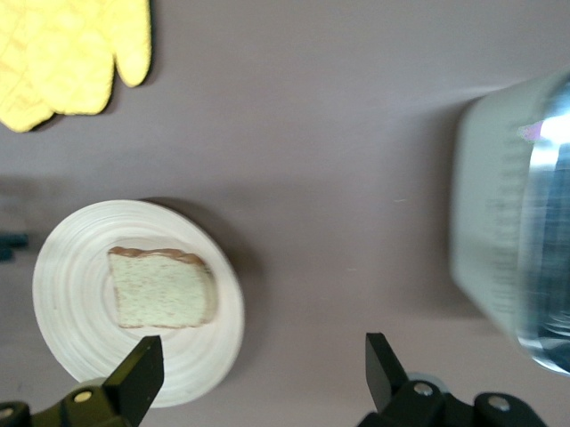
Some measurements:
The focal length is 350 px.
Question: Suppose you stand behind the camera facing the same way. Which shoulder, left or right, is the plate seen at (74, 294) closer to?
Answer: left

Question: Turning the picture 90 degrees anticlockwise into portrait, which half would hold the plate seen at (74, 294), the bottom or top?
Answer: bottom

